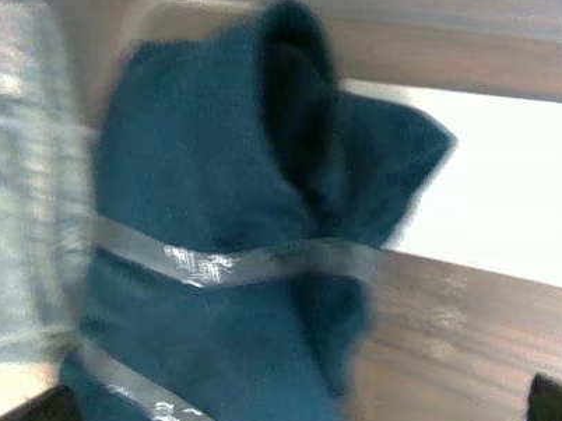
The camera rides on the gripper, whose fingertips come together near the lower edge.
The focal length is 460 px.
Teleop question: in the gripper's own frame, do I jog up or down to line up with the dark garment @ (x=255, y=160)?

Up.

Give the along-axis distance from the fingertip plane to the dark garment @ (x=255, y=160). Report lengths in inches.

About 2.3 in.

